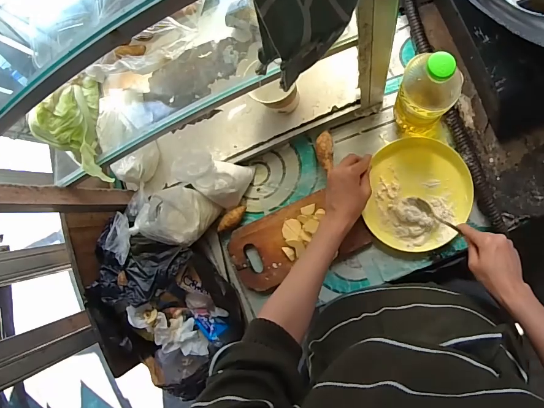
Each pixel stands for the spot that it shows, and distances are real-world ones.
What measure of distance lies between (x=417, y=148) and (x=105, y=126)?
1.751 feet

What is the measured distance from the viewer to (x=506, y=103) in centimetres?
47.4

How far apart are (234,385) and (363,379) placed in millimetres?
110

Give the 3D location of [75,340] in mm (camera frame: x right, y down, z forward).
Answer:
(-338, 231, 542)

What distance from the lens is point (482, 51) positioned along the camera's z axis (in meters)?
0.463

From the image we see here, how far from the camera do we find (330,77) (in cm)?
57.5

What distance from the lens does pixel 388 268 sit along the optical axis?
0.593 meters

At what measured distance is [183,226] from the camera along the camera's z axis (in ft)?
1.964

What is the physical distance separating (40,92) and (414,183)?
528 mm

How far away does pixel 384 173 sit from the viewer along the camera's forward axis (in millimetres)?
583

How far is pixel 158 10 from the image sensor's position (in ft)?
0.743

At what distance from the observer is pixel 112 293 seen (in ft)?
1.783

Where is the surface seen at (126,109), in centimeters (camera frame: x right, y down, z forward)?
(-26.9, -15.9, 63.5)

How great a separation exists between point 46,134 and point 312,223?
16.54 inches

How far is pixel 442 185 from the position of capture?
21.89 inches

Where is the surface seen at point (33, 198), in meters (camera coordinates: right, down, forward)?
(-0.306, 0.003, 0.409)
